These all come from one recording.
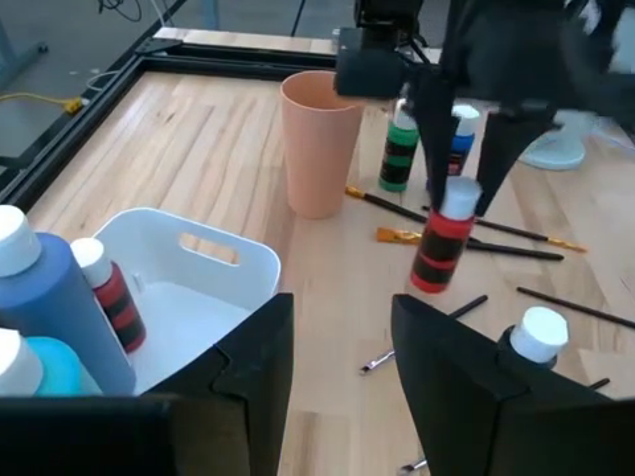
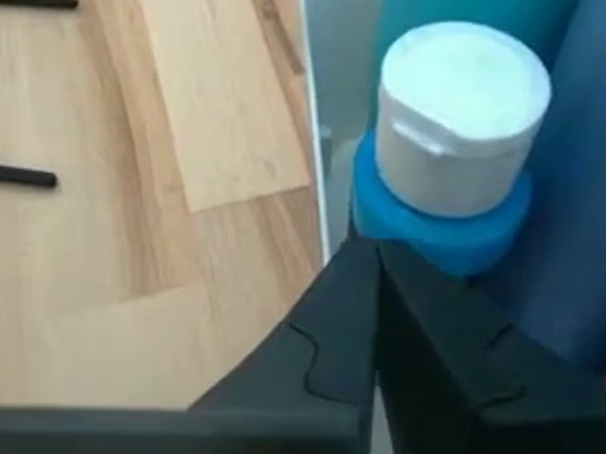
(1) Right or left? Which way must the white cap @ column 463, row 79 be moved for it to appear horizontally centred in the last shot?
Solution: left
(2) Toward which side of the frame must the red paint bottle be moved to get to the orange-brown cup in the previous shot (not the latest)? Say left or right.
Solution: left
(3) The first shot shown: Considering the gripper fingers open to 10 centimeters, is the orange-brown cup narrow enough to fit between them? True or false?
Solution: true
